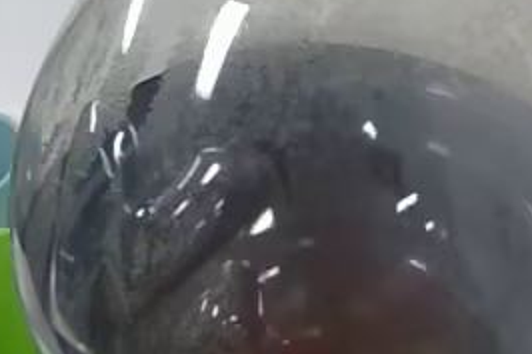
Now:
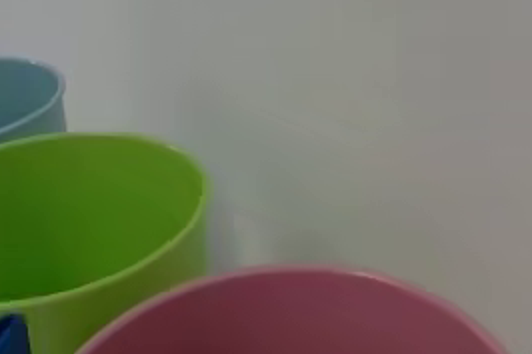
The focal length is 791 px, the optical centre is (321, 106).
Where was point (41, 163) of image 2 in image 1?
out of view
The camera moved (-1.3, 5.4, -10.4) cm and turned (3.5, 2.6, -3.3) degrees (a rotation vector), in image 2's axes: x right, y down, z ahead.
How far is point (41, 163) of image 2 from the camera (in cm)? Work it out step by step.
Match in image 1: out of view, so can't triangulate
Depth by eye ≈ 45.9 cm
